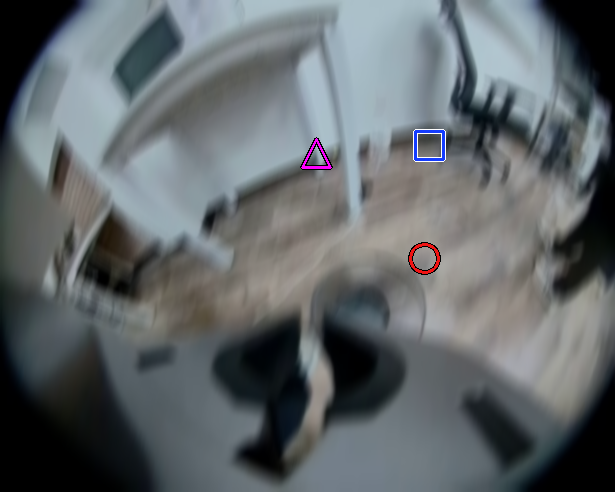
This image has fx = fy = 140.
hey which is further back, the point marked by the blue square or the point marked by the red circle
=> the point marked by the blue square
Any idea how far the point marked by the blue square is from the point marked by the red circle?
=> approx. 1.132 meters
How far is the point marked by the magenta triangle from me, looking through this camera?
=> approx. 0.889 meters
